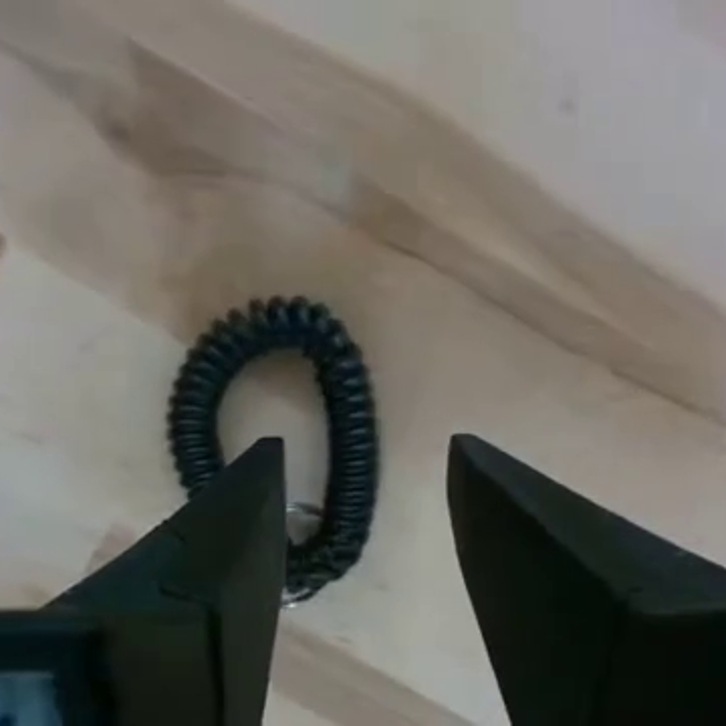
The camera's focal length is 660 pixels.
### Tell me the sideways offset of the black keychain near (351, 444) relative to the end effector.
0.004 metres to the left

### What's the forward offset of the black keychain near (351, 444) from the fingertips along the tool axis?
0.018 metres

